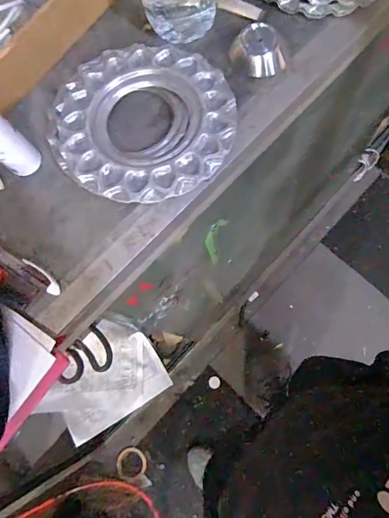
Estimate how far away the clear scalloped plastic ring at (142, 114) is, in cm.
35.9
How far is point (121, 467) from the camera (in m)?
1.216
